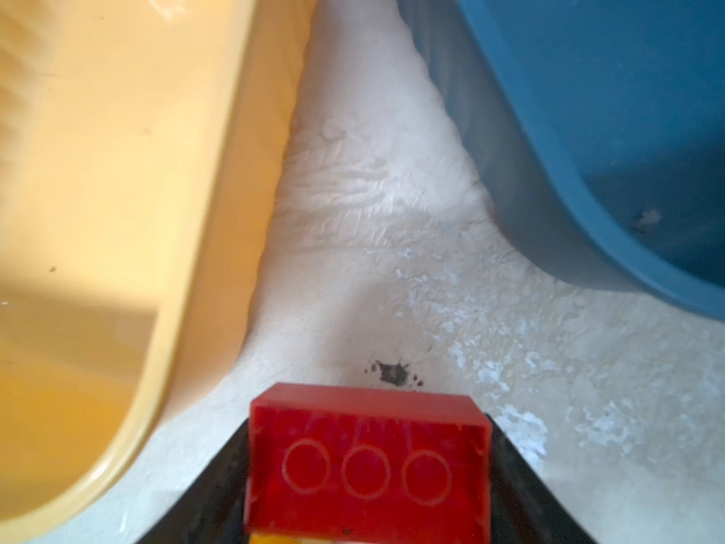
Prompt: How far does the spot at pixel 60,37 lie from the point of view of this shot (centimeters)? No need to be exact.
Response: about 15 cm

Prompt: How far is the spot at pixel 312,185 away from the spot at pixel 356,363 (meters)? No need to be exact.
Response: about 0.08 m

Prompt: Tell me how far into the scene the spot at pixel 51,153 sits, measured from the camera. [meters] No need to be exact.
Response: about 0.15 m

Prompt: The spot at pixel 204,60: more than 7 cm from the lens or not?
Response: yep

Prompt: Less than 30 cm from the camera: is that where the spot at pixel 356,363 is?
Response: yep

